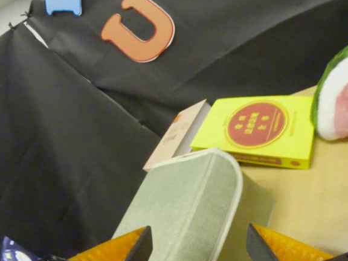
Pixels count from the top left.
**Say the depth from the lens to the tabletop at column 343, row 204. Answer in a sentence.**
In camera coordinates, the tabletop at column 343, row 204 has a depth of 174 mm.

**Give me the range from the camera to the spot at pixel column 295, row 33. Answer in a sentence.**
From the look of it, the spot at pixel column 295, row 33 is 357 mm from the camera.

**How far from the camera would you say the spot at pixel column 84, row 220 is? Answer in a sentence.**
The spot at pixel column 84, row 220 is at a depth of 816 mm.

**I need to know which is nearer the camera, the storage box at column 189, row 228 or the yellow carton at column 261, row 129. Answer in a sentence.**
Of the yellow carton at column 261, row 129 and the storage box at column 189, row 228, the one nearer the lens is the storage box.

